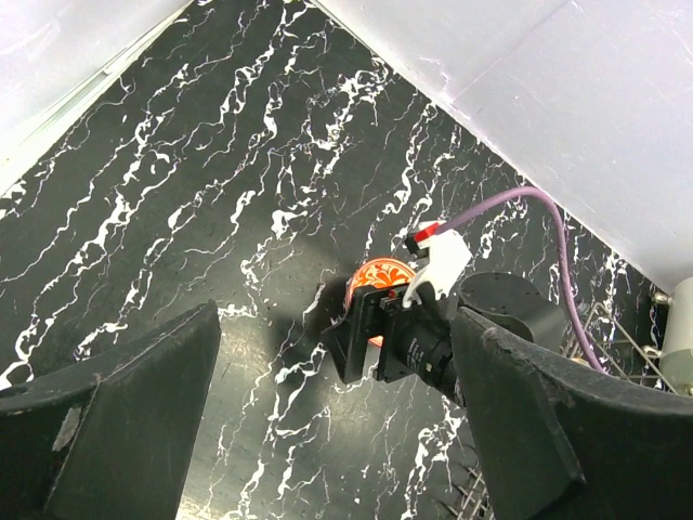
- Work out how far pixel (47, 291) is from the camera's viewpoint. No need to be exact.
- 43 centimetres
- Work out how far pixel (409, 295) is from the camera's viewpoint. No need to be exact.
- 38 centimetres
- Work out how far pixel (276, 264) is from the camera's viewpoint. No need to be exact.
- 54 centimetres
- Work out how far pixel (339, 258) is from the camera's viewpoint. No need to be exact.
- 58 centimetres
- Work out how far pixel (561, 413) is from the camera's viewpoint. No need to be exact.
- 8 centimetres
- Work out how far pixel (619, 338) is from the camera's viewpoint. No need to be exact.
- 78 centimetres
